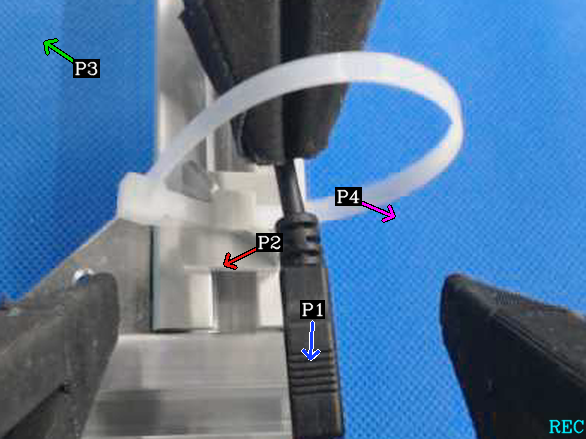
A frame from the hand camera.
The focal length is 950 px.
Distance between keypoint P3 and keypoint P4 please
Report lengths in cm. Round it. 9cm
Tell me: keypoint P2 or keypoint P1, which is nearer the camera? keypoint P1
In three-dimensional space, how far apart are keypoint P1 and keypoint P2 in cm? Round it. 4cm
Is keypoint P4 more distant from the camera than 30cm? no
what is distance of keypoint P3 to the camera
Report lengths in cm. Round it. 22cm
